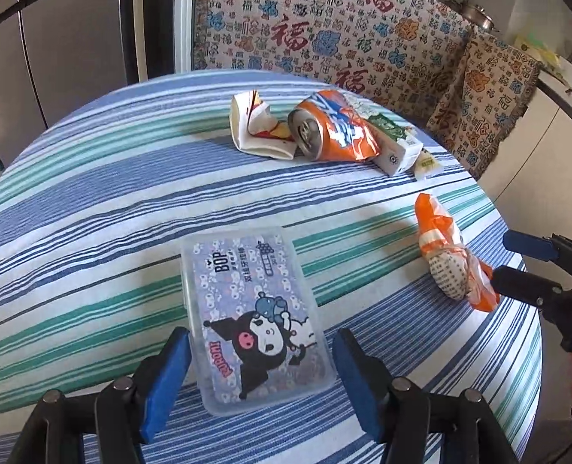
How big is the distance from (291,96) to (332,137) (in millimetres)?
178

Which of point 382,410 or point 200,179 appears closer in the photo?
point 382,410

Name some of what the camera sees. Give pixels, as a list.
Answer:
- clear cartoon-printed box (253, 315)

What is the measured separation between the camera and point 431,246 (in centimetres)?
18.3

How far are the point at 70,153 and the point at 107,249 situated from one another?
6.01 inches

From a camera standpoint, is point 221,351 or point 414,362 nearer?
point 221,351

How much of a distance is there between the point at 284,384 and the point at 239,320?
0.105 feet

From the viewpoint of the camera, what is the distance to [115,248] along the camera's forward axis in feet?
0.489

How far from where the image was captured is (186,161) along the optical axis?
0.699 ft

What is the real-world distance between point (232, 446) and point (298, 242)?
13.5cm

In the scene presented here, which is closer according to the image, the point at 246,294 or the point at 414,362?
the point at 246,294

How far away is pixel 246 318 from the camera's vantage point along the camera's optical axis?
100 mm

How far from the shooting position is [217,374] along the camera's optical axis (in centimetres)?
8.6

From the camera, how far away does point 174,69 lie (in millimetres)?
656

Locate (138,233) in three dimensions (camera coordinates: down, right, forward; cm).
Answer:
(-0.1, -10.1, 16.0)

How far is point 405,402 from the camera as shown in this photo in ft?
0.195

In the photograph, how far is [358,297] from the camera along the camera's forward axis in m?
0.166

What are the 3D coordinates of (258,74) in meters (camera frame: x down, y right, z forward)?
(-0.270, -0.039, 0.387)
